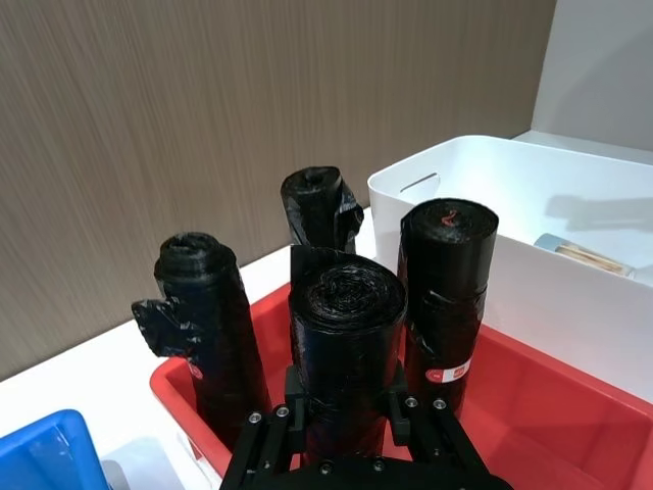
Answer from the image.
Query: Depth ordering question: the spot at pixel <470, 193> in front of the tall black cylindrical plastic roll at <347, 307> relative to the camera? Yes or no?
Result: No
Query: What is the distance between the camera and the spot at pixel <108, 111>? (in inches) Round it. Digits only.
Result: 13
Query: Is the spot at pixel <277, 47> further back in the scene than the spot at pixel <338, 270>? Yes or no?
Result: Yes
